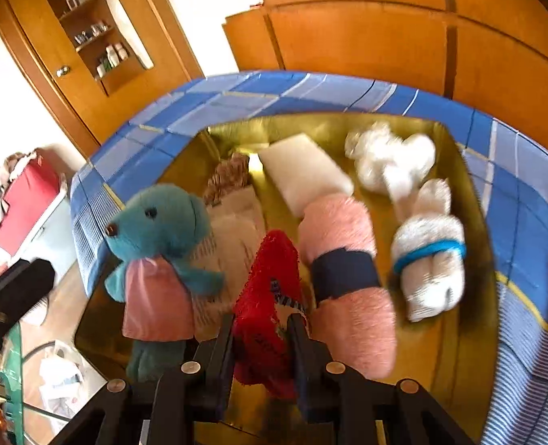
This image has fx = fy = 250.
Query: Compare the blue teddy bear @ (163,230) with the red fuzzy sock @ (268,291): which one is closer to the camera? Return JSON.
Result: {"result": "red fuzzy sock"}
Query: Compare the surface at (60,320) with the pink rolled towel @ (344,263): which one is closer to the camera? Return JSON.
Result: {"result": "pink rolled towel @ (344,263)"}
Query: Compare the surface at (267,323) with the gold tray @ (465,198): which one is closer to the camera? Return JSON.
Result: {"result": "surface at (267,323)"}
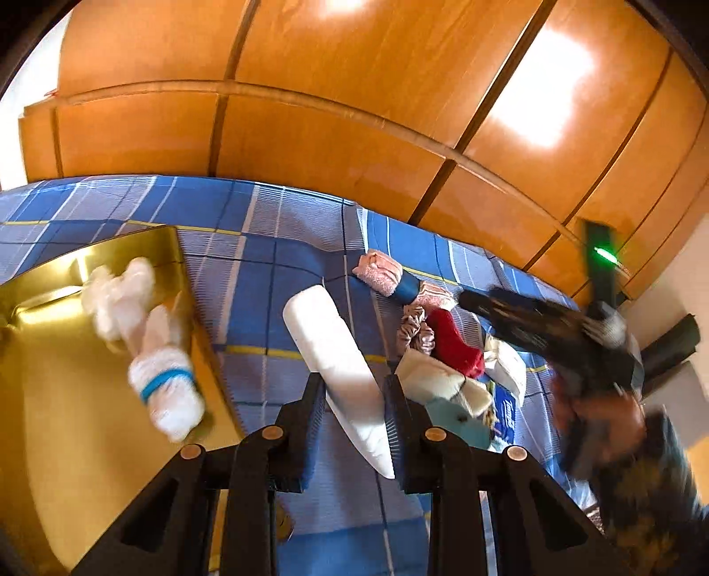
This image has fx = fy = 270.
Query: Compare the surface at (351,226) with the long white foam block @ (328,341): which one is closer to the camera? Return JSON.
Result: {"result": "long white foam block @ (328,341)"}
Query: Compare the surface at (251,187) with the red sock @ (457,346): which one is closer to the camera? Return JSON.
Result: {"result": "red sock @ (457,346)"}
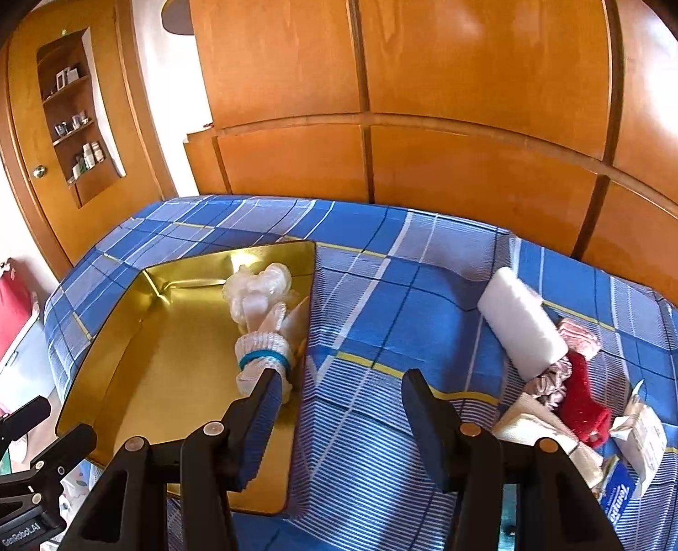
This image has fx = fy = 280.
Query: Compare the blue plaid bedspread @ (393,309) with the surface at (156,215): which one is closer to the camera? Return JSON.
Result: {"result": "blue plaid bedspread @ (393,309)"}
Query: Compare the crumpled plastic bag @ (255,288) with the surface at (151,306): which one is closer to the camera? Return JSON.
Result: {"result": "crumpled plastic bag @ (255,288)"}
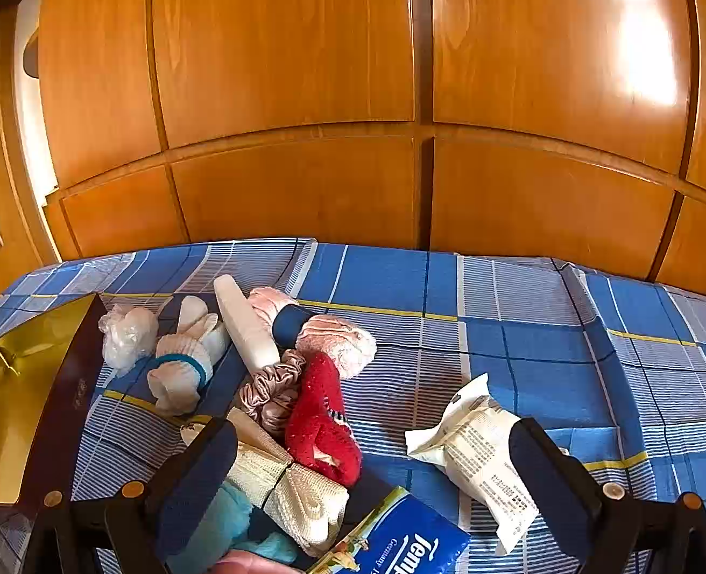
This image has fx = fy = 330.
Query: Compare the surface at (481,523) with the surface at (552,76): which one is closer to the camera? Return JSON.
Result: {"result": "surface at (481,523)"}
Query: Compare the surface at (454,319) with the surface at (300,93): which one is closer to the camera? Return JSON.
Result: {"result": "surface at (454,319)"}
